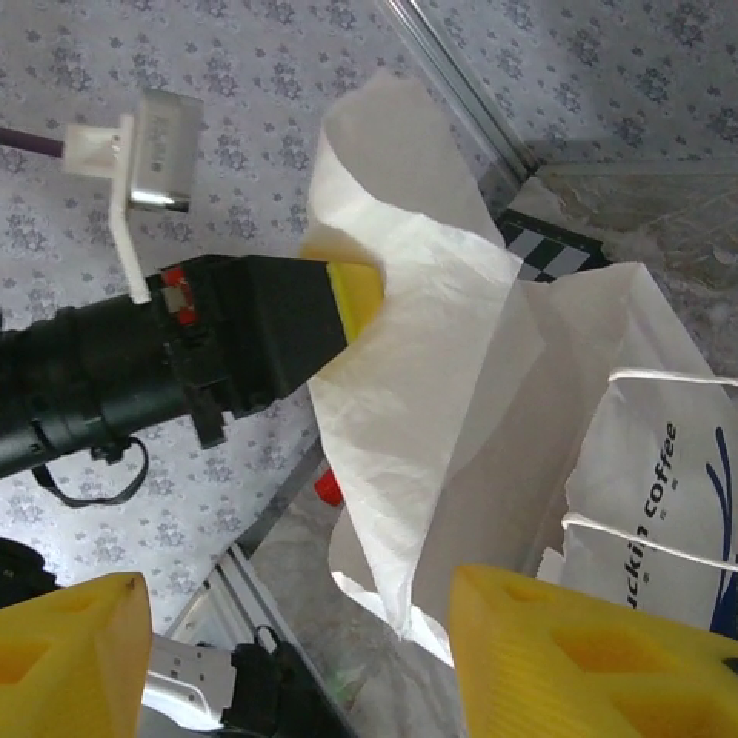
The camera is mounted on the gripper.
The distance separating the napkin at (414, 354) from the fingertips is 179 mm.
